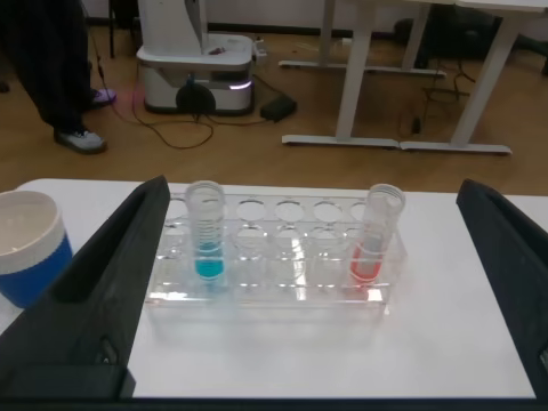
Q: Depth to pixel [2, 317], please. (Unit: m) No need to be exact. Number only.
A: 0.33
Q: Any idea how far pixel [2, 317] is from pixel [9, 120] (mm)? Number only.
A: 1955
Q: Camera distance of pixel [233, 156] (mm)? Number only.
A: 1730
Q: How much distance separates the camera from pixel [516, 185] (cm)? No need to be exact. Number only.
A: 168
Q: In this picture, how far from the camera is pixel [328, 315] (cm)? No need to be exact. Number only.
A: 35
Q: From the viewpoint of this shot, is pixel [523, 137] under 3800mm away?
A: Yes.
